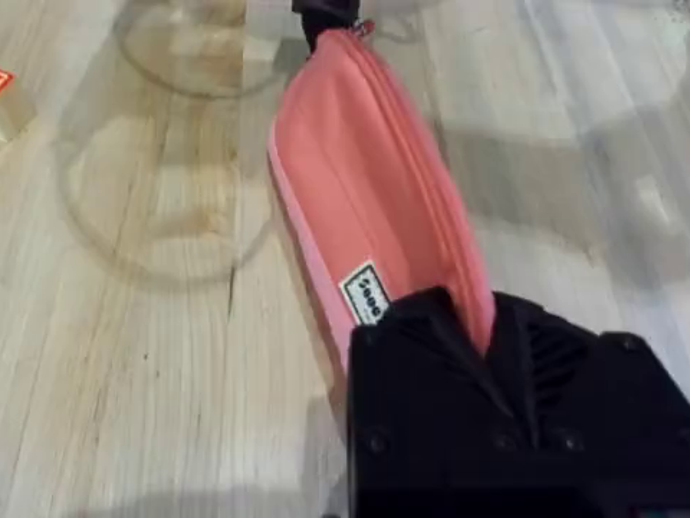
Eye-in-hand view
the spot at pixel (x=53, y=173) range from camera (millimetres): 313
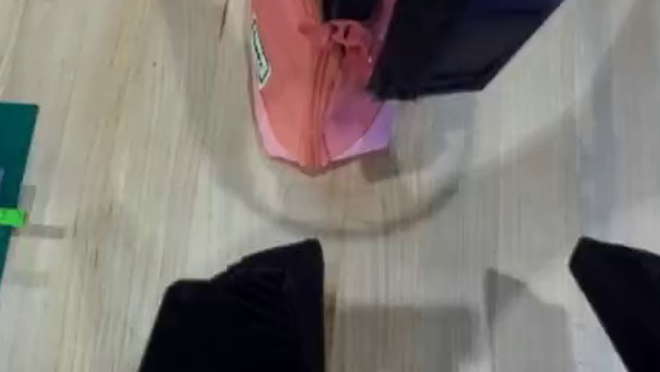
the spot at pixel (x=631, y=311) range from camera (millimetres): 169
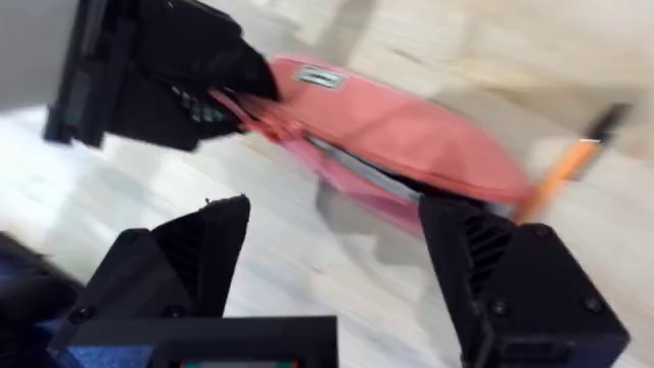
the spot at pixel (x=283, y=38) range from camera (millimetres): 338
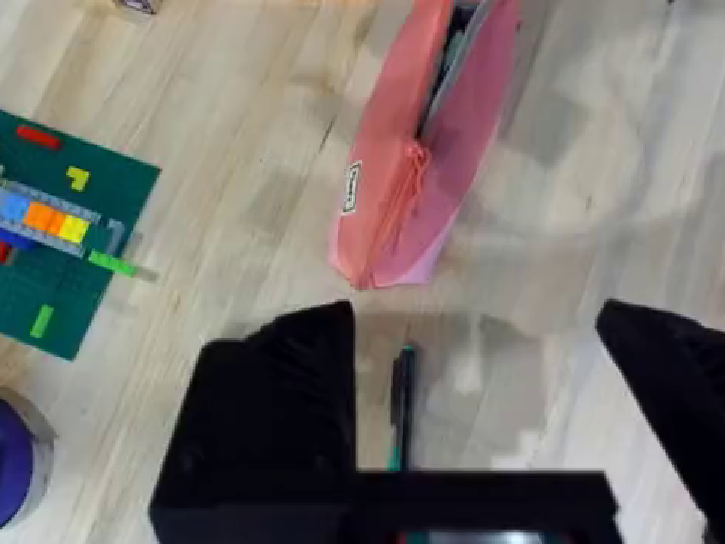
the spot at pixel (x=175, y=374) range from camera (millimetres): 405
